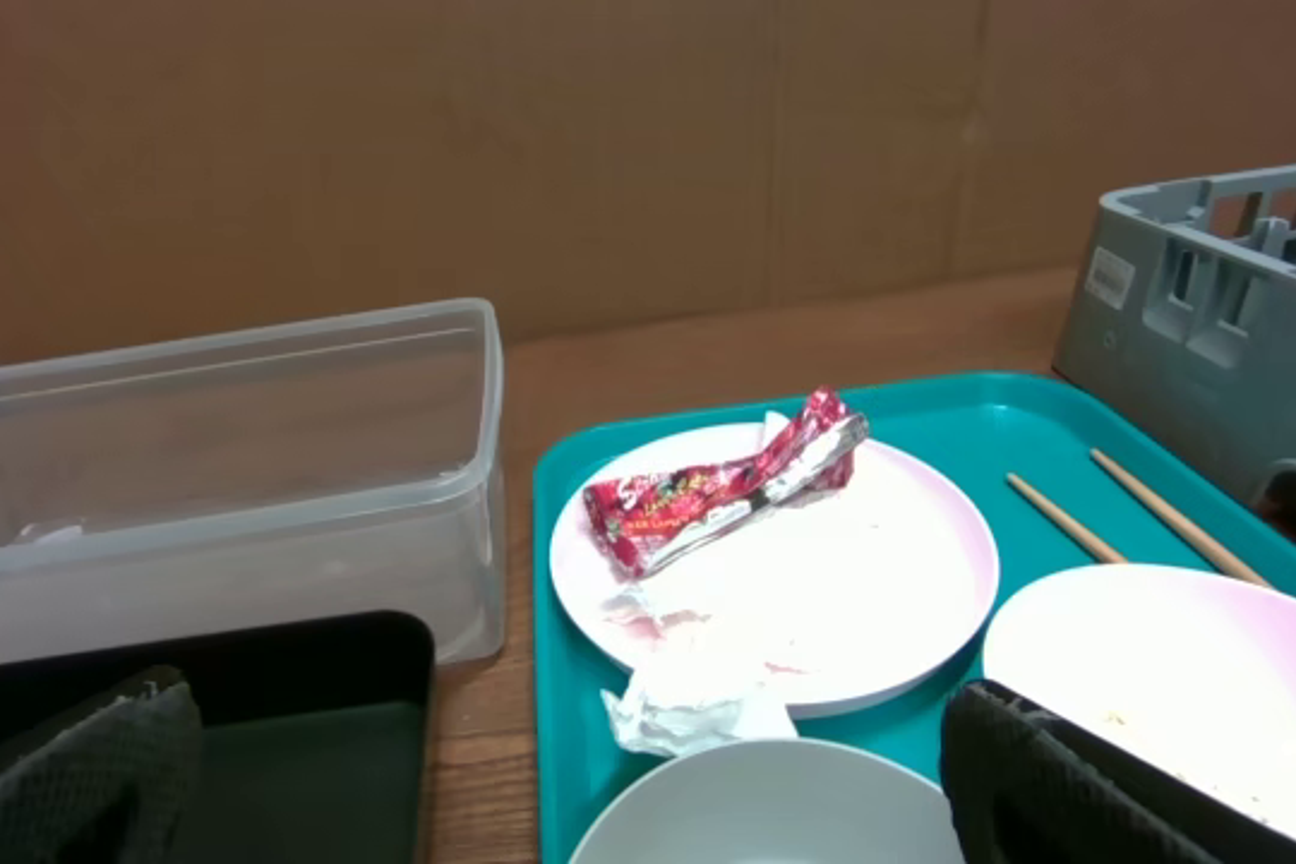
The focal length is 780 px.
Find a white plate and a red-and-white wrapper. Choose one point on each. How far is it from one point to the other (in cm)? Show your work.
White plate: pixel (894, 541), depth ≈ 34.8 cm
Red-and-white wrapper: pixel (654, 512), depth ≈ 35.1 cm
Offset in the image plane ≈ 10.8 cm
Depth offset = 35.1 - 34.8 = 0.3 cm
Total distance = √(offset in the image plane² + depth offset²) = √(10.8² + 0.3²) = 10.8 cm
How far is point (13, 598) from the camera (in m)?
0.279
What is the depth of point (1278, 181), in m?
0.428
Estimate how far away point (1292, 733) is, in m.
0.238
